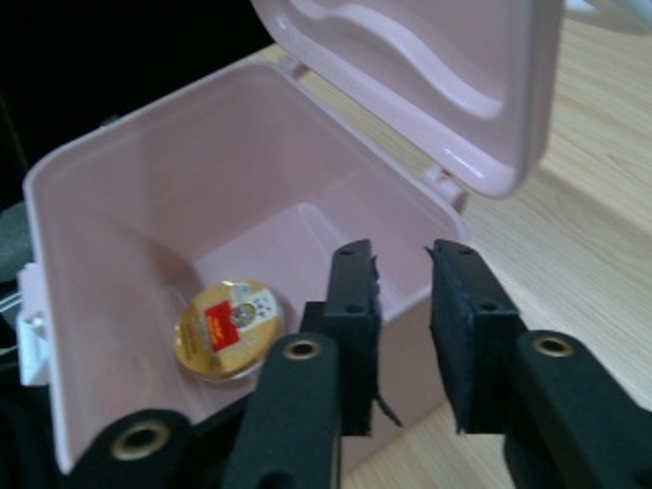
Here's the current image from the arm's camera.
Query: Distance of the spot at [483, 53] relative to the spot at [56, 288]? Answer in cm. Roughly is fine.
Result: My estimate is 20 centimetres.
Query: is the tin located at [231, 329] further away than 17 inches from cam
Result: No.
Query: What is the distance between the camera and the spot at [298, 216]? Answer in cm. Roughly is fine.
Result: The camera is 36 centimetres from the spot at [298, 216].
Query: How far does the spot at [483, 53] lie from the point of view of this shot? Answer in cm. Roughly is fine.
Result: Close to 15 centimetres.
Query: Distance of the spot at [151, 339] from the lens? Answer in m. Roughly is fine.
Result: Roughly 0.29 metres from the viewpoint.
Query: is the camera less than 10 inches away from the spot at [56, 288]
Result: Yes.
